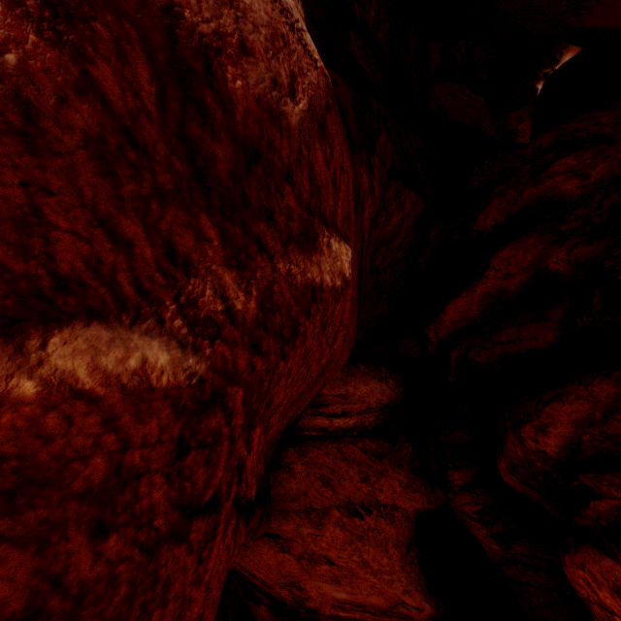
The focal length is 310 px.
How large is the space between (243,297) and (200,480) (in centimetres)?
129

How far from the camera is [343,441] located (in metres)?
7.77

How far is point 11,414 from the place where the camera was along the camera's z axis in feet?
3.89

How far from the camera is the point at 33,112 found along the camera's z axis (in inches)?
49.6

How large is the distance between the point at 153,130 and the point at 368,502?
8194 millimetres

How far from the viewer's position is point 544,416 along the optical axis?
13.8ft

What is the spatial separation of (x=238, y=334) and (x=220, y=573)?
91.7 inches

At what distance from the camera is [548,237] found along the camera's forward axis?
4898 millimetres

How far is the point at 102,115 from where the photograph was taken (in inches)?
57.8

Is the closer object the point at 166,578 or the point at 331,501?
the point at 166,578

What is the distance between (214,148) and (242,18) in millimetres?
965

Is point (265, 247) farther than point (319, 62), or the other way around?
point (319, 62)

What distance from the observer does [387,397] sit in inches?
318

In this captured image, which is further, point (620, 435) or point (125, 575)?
point (620, 435)

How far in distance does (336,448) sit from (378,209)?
577cm

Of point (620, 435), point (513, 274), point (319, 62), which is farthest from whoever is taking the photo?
point (513, 274)

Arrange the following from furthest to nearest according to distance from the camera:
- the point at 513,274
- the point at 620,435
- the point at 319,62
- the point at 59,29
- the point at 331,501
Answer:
the point at 331,501 > the point at 513,274 > the point at 620,435 > the point at 319,62 > the point at 59,29

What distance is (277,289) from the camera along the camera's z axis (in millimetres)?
2438

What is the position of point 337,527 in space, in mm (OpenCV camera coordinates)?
(615, 4995, 7152)

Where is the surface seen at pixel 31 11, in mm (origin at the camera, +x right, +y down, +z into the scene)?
(-1134, -1216, 1262)

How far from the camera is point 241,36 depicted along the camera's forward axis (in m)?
2.11

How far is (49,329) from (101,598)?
144 cm

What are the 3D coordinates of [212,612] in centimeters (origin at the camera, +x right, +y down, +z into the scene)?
(-102, 316, 324)
